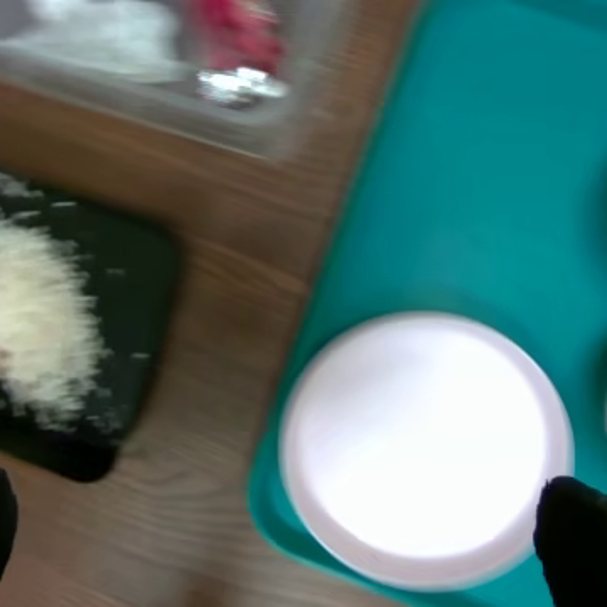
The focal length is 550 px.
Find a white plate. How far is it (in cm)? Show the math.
Location: (429, 435)
Edge pixels: (359, 572), (486, 328)
Span in the image = sqrt((486 - 359)^2 + (572 - 328)^2) = 275 px
Actual span ≈ 19.2 cm
Depth = focal length * actual span / span in the image = 550 * 19.2 / 275 = 38.4 cm
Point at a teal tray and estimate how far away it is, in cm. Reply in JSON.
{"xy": [548, 83], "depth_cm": 35.1}
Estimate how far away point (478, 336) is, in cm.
36.1
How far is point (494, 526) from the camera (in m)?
0.379
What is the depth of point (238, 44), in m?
0.332
